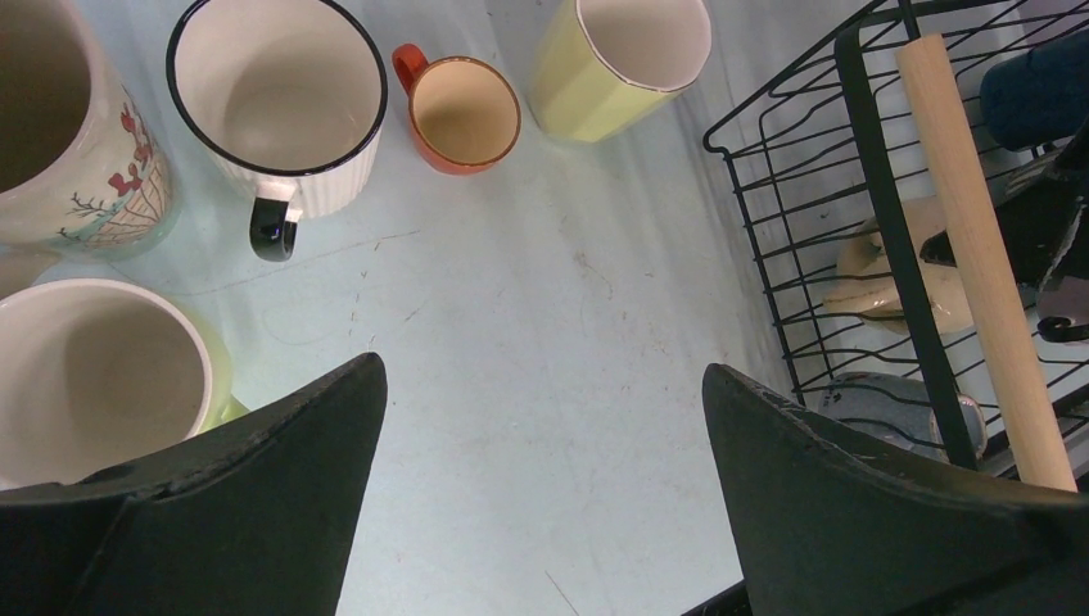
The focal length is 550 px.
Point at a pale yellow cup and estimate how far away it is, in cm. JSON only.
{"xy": [626, 48], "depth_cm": 34.1}
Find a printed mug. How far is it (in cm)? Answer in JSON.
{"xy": [85, 170], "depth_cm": 18.9}
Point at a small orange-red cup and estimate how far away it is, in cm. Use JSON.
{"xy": [462, 102], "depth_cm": 33.8}
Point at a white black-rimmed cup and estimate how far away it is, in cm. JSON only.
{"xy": [278, 84], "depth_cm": 31.2}
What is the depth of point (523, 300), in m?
0.373
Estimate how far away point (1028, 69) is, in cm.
49.8
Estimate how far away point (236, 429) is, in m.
0.094
